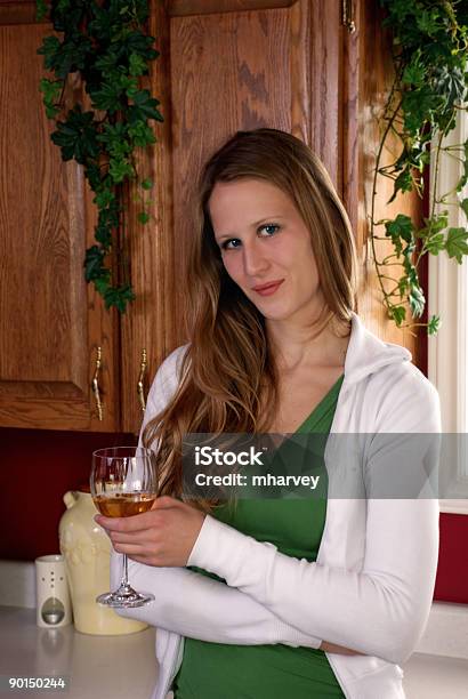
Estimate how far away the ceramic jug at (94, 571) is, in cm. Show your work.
Opposite edges: (67, 491), (127, 634)
Real span ≈ 27.9 cm
Span in the image = √((127 - 67)² + (634 - 491)²) = 155 px
Focal length ≈ 1490 px
Depth = focal length · real span / span in the image = 1490 · 27.9 / 155 = 268.2 cm
